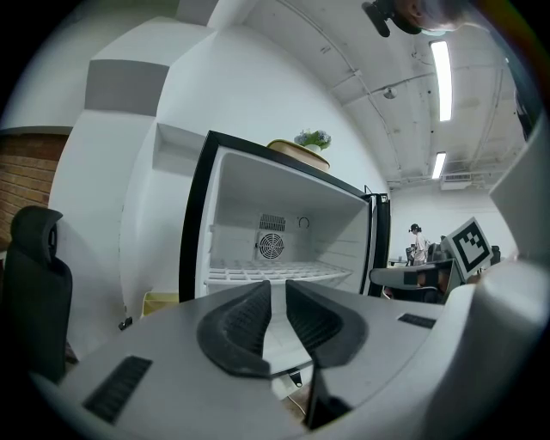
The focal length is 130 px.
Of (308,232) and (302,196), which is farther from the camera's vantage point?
(308,232)

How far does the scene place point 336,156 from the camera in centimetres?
114.5

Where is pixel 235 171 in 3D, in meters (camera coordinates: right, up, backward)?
(-0.068, 0.078, -0.204)

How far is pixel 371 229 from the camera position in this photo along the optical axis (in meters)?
0.30

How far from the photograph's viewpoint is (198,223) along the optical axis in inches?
5.66

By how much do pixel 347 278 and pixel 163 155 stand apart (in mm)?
879

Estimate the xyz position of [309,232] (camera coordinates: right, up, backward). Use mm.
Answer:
(125, -52, -466)

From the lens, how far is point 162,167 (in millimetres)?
467

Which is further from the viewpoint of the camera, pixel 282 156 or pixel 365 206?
pixel 365 206

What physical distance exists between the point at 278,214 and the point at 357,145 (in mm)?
1976

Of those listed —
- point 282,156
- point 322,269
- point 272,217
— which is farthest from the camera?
point 272,217

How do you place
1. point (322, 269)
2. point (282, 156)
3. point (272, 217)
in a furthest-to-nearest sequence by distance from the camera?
1. point (272, 217)
2. point (322, 269)
3. point (282, 156)

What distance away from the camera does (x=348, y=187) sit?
267 mm

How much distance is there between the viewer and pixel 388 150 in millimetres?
2105

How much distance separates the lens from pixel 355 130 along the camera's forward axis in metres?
1.64

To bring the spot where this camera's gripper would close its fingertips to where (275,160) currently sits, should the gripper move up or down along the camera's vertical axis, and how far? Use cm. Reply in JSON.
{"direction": "up", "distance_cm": 14.3}

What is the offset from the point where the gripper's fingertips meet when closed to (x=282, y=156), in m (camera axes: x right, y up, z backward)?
(0.003, 0.152, -0.086)

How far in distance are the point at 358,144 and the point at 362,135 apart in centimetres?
51.7

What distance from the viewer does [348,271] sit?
1.031ft

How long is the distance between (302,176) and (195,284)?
0.744 feet

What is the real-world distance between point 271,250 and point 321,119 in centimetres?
132.6

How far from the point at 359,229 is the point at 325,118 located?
1.33 meters

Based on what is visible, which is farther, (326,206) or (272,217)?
(272,217)

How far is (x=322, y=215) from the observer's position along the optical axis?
1.429ft

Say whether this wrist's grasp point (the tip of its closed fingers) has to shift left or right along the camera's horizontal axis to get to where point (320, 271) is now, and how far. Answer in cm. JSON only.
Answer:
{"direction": "right", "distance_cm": 10.7}

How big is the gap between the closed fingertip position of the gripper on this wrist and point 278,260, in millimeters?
303

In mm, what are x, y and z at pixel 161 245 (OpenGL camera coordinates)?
(-502, -119, -454)
